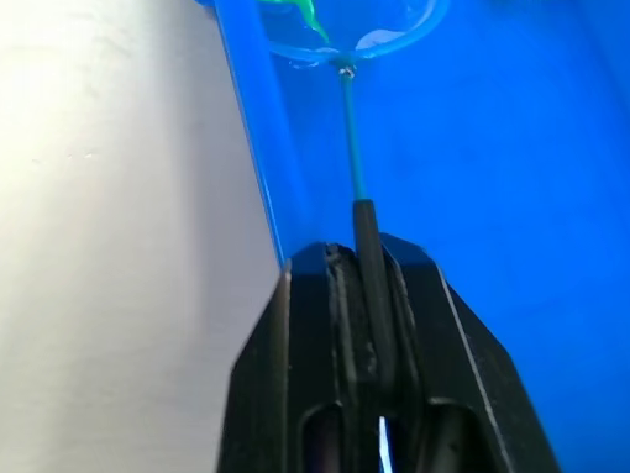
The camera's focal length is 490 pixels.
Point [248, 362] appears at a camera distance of 6.6 centimetres.
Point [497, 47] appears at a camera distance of 20.3 centimetres.
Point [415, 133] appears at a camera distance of 18.5 centimetres.
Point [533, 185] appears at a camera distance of 18.9 centimetres.
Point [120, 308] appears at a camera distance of 16.8 centimetres.
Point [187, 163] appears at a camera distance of 18.6 centimetres.
